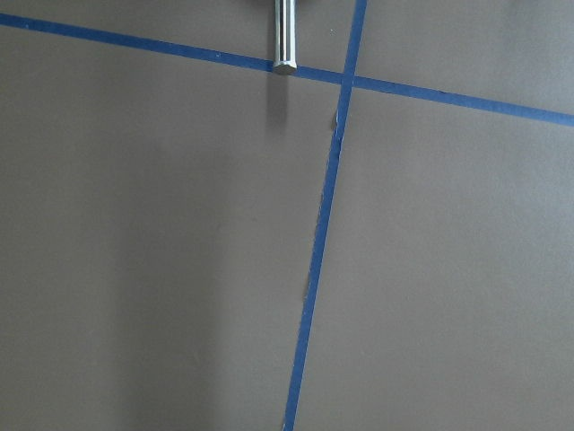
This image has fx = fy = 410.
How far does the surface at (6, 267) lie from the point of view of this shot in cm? 36.8
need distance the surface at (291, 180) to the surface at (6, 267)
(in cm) 26.5
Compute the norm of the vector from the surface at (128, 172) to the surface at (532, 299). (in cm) 39.1
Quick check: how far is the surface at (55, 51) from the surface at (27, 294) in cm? 21.7
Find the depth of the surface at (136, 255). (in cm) 37.3
